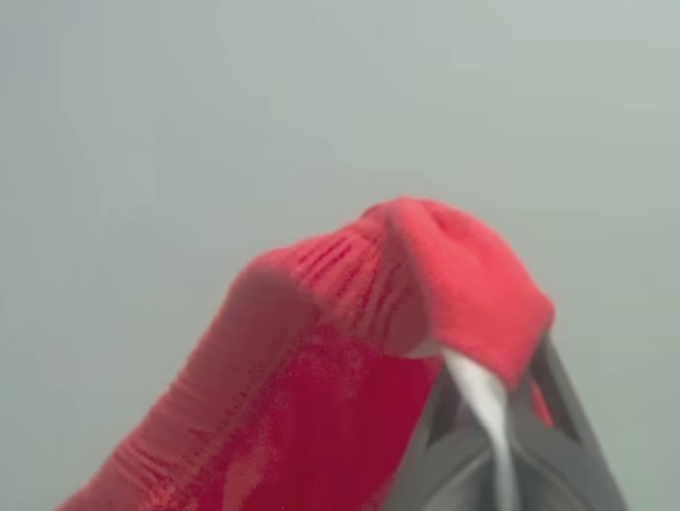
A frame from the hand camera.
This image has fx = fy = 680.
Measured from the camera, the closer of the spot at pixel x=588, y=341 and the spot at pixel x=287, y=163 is the spot at pixel x=287, y=163.
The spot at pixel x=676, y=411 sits 70.9 centimeters from the camera.
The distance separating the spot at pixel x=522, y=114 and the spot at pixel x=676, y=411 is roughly 38.2 centimeters.
